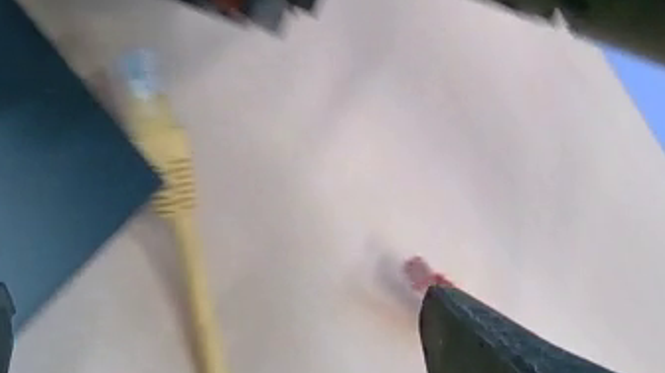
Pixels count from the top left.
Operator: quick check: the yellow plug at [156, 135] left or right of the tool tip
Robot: Left.
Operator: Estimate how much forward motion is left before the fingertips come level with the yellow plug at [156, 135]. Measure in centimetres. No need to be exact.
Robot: 7cm.
